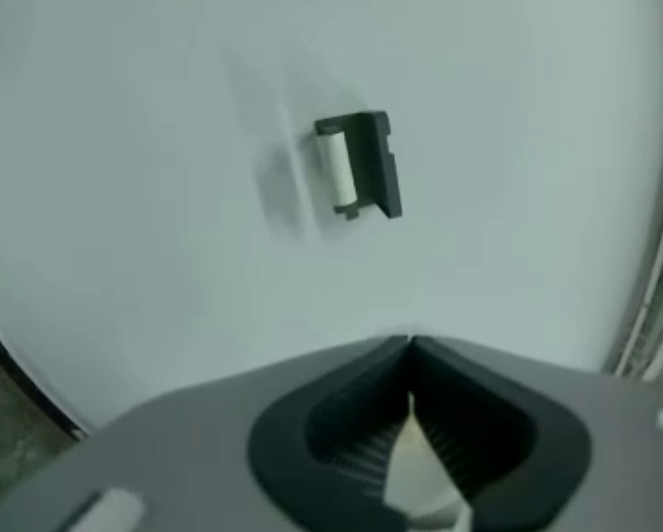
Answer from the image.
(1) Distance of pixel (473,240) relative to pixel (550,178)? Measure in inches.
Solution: 10.2in
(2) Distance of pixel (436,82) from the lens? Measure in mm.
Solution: 391mm
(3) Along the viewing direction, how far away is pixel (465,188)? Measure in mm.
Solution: 490mm
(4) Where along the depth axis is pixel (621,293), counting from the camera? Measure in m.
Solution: 0.802m
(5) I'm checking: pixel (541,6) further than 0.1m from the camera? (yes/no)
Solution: yes
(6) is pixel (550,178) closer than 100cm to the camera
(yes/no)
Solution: yes
